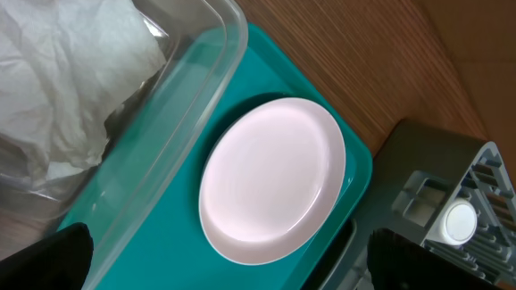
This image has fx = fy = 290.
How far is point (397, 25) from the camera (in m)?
0.363
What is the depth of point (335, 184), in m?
0.347
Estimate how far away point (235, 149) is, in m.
0.289
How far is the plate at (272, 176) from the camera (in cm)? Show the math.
Real size: about 18.6 cm
Edges: (222, 254), (321, 107)
Size in the image = sqrt((321 - 222)^2 + (254 - 107)^2) = 177 px
Distance = focal length * real size / size in the image = 290 * 18.6 / 177 = 30.5 cm
